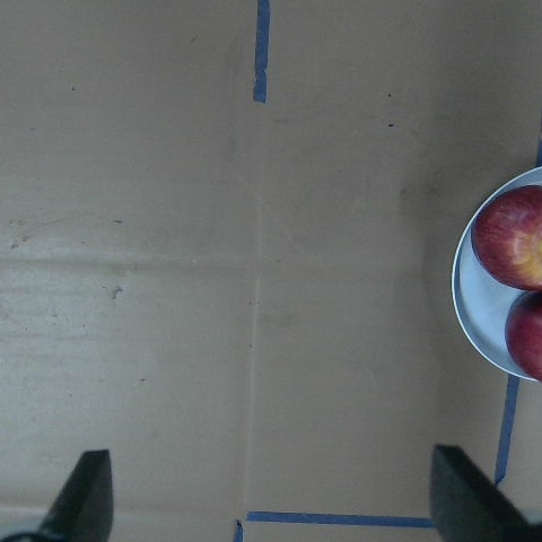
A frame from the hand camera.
**To get the plate seen at (483, 299) more centred, should the arm rotate the camera a bit right?**
yes

**Were the apple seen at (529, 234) moved across to the gripper's other side, would it appear right of the gripper in the image?**
no

